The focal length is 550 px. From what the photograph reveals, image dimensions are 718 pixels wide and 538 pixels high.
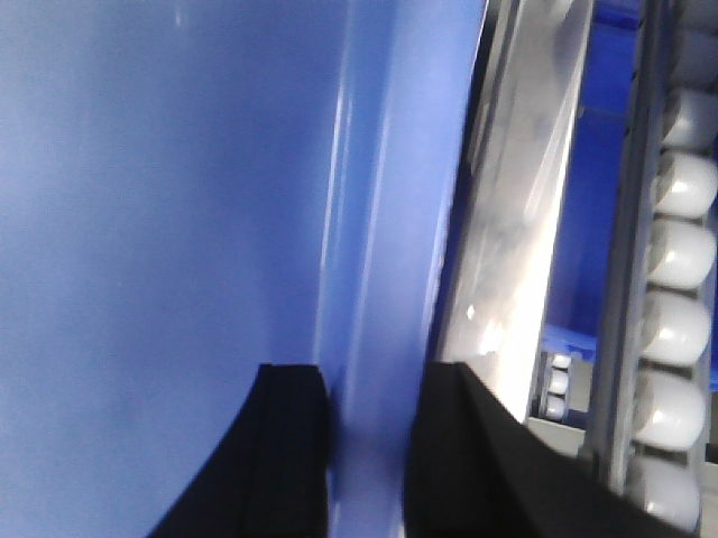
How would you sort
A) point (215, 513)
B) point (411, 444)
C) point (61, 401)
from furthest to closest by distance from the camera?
point (61, 401)
point (411, 444)
point (215, 513)

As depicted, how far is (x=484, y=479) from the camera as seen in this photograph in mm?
77

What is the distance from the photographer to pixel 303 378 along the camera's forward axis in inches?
4.01

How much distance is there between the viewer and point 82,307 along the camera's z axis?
0.560ft

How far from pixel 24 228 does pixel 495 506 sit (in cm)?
16.1

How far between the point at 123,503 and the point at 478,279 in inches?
5.49

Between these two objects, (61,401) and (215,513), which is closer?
(215,513)

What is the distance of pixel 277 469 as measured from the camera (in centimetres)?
7.7

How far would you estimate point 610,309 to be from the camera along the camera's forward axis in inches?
9.69

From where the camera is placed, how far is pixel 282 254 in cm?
17.6

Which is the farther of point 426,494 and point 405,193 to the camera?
point 405,193

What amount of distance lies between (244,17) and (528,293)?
140mm

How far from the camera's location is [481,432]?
83 millimetres

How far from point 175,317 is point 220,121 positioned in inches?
2.52

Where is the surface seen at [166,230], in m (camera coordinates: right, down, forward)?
(-0.060, -0.006, 0.174)

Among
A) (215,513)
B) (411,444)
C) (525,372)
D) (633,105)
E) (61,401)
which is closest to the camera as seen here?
(215,513)

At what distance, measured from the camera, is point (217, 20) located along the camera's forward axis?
17.6cm

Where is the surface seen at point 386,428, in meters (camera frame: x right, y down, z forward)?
(0.005, 0.033, 0.102)

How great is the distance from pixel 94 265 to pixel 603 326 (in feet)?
0.690

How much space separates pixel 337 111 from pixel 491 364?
106mm

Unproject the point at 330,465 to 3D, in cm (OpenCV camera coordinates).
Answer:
(-0.5, 4.1, 10.4)

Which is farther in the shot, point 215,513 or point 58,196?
point 58,196

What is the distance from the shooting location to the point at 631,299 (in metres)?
0.238
